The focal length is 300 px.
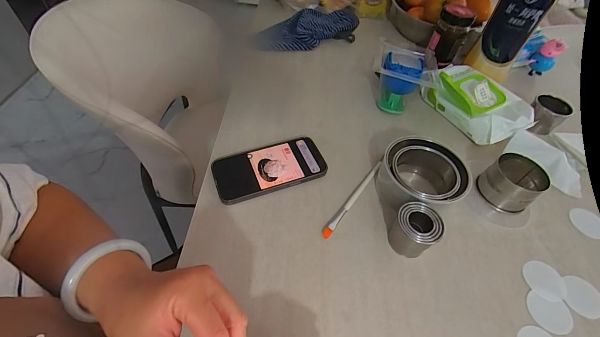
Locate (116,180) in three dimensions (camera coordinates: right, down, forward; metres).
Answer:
(-0.857, 0.054, 1.385)

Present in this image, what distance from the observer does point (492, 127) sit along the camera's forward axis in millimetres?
479

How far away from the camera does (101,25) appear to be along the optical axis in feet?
2.668

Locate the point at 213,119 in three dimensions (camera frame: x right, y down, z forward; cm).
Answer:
(-30.0, -17.2, 103.1)

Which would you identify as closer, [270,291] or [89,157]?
[270,291]

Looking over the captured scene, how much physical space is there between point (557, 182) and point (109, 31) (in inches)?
42.43

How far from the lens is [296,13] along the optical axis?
0.713m

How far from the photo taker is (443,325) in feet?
1.078

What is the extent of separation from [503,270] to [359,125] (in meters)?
0.290

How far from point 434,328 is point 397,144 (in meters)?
0.233

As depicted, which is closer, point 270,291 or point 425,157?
point 270,291

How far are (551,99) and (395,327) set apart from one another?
19.91 inches

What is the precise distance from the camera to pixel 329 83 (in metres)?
0.596

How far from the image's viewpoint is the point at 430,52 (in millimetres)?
613

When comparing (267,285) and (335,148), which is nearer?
(267,285)

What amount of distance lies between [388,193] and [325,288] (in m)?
0.162

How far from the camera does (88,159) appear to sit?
1.358 metres

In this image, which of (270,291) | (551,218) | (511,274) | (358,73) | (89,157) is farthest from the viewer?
(89,157)

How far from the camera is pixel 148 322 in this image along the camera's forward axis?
221 mm

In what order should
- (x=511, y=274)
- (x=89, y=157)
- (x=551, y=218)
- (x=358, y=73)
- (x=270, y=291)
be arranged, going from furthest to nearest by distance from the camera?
(x=89, y=157)
(x=358, y=73)
(x=551, y=218)
(x=511, y=274)
(x=270, y=291)

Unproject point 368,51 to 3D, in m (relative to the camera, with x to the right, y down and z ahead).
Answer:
(0.153, -0.263, 0.666)

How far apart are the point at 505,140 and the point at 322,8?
0.510 metres

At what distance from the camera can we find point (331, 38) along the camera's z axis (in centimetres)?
67.7
